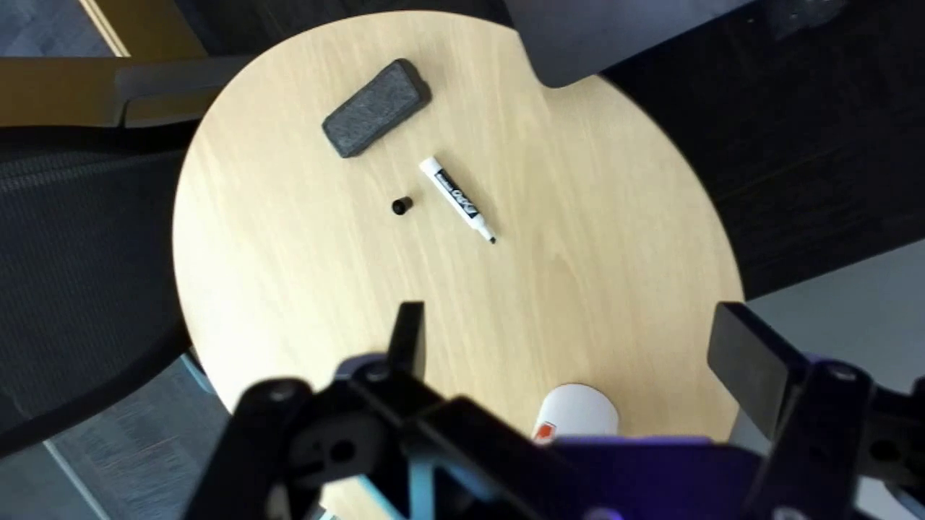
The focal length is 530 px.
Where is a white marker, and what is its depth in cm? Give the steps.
Position in the image: (431, 168)
Edges: (424, 160), (494, 243)
Size in pixels = √((494 − 424)² + (243 − 160)²) = 109 px
Actual size ≈ 12.1 cm
Depth = focal length × actual size ÷ size in pixels = 530 × 12.1 ÷ 109 = 58.8 cm
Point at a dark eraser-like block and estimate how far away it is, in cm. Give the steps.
Position in the image: (393, 96)
Edges: (360, 88), (390, 129)
Size in pixels = √((390 − 360)² + (129 − 88)²) = 51 px
Actual size ≈ 5.3 cm
Depth = focal length × actual size ÷ size in pixels = 530 × 5.3 ÷ 51 = 55.1 cm
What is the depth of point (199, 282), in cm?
77.4
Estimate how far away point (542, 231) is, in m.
0.581
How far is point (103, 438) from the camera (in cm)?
215.1
